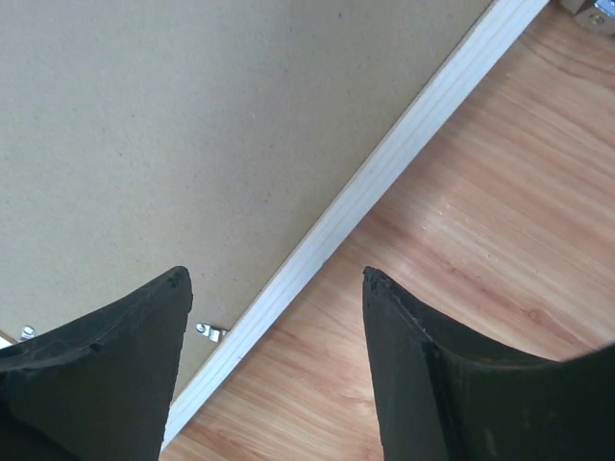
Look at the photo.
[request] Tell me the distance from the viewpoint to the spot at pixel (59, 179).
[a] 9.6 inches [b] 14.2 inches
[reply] a
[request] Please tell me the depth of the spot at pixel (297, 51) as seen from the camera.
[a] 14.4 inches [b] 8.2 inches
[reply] b
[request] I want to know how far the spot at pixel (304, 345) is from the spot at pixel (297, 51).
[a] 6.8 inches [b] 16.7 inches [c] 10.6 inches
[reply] a
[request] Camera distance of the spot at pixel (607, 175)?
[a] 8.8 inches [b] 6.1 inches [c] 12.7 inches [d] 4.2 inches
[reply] a
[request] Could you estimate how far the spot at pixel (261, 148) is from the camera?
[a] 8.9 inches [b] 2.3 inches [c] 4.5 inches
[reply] a
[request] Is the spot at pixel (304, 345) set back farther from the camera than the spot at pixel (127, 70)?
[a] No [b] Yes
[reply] b
